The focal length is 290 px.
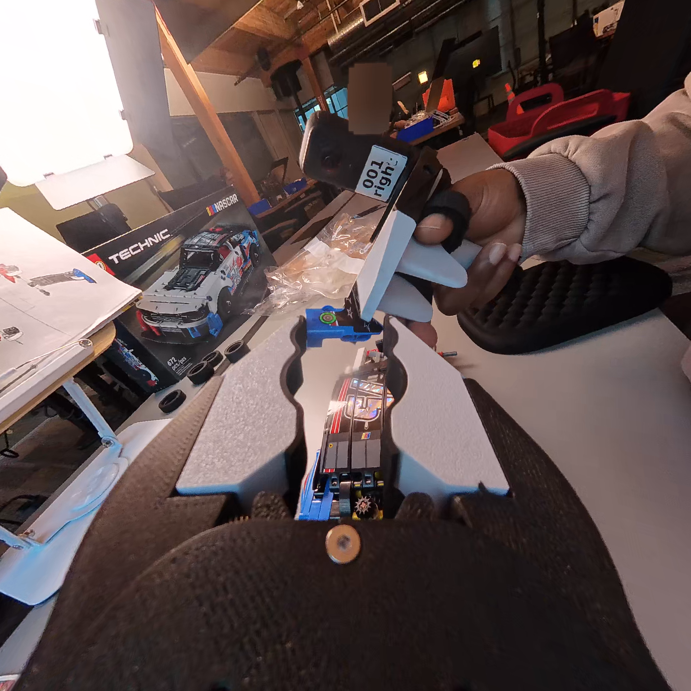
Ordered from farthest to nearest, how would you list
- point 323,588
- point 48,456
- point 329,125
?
point 48,456 → point 329,125 → point 323,588

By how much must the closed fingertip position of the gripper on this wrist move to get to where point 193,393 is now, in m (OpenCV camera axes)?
(-0.268, 0.100, 0.359)

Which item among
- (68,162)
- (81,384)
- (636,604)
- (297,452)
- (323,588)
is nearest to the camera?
(323,588)

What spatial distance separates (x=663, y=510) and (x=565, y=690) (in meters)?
0.204

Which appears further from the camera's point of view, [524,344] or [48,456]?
[48,456]

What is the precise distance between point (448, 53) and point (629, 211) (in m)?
2.960

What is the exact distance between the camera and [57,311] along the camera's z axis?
38.1cm

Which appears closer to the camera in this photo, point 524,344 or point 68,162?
point 524,344

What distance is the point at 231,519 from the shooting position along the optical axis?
0.061 metres

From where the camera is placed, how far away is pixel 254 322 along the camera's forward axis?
66.8 centimetres

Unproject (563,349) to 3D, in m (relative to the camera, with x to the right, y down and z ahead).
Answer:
(0.206, 0.004, 0.275)

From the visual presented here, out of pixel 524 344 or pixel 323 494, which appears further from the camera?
pixel 524 344

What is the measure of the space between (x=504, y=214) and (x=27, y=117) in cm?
66.1

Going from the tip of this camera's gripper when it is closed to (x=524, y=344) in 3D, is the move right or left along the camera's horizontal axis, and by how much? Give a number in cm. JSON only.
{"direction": "right", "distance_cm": 17.5}

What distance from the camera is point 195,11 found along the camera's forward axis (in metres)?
3.096

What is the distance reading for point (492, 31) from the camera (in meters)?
4.388

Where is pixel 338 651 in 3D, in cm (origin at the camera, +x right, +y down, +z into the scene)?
(-0.1, 4.1, 3.9)

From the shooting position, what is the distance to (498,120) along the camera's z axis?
4.225 meters

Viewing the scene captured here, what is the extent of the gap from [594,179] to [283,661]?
0.299 metres

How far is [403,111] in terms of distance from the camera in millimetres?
3727

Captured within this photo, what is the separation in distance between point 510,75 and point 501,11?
33.45 inches

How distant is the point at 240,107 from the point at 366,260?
6.486 metres

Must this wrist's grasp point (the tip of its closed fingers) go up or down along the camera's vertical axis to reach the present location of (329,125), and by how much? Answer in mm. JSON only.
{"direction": "up", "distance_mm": 144}

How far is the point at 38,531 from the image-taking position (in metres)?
0.368

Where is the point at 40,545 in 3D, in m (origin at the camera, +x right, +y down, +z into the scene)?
(-0.359, 0.235, 0.340)

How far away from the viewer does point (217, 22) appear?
3155mm

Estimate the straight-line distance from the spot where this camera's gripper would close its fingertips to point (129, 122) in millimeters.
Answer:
671
